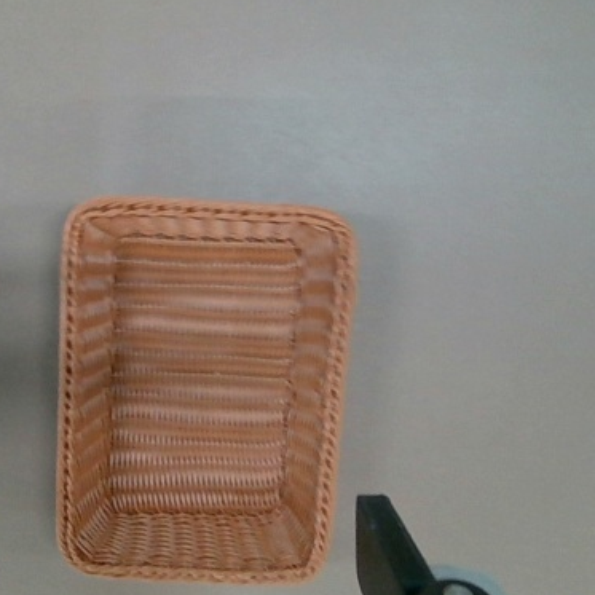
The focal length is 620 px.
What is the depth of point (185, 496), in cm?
60.2
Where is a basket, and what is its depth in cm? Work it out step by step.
Location: (206, 308)
Opposite edges: (194, 579), (212, 203)
Apparent size = sqrt((212 - 194)^2 + (579 - 203)^2) = 376 px
Physical size ≈ 33.4 cm
Depth = focal length * physical size / apparent size = 620 * 33.4 / 376 = 55.1 cm
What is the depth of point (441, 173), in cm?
55.9
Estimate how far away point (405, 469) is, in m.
0.600
